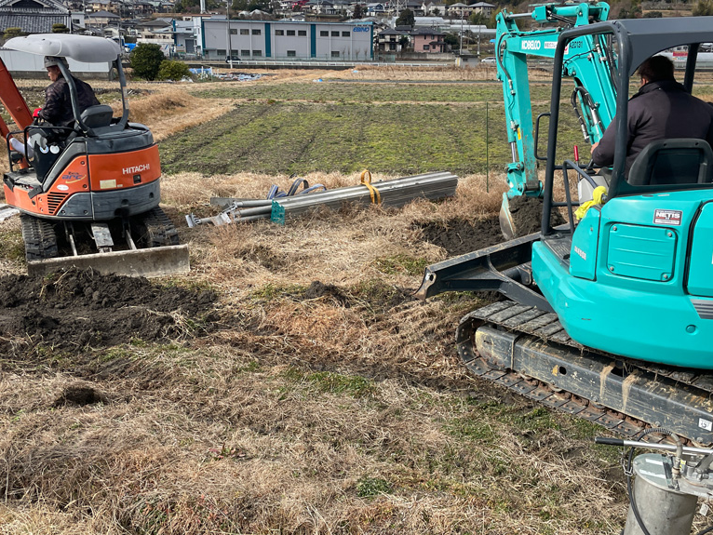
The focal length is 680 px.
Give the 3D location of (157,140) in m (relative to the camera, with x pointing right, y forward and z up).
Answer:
(-5.50, 18.90, 3.53)

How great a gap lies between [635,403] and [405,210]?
6.21 metres

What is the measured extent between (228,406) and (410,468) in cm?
154

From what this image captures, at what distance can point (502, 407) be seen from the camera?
5.25 m

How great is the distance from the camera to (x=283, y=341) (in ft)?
20.7

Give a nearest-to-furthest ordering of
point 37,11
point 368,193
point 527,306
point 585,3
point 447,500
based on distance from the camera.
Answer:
point 447,500 < point 527,306 < point 585,3 < point 368,193 < point 37,11

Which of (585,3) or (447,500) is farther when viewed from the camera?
(585,3)

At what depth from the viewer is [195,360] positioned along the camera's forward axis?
5.90 metres

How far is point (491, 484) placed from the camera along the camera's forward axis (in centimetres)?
426

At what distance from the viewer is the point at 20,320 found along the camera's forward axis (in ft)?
21.0

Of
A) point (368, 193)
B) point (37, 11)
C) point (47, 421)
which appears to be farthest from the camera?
point (37, 11)

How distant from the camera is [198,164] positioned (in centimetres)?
1538

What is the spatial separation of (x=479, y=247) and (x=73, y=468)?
6.05 metres

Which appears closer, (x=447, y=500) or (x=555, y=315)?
(x=447, y=500)

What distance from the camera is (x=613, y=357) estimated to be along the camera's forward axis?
489cm

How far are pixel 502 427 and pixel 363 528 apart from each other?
63.8 inches

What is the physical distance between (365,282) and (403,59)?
6825 centimetres

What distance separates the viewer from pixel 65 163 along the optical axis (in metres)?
7.83

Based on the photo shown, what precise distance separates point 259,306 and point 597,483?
12.6 ft

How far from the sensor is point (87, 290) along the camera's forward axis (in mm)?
7383

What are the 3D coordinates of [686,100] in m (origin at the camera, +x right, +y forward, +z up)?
(2.25, 4.64, 1.14)

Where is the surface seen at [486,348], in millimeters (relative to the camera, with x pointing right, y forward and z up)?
(1100, 5764, -686)

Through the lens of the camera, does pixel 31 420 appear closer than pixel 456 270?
Yes
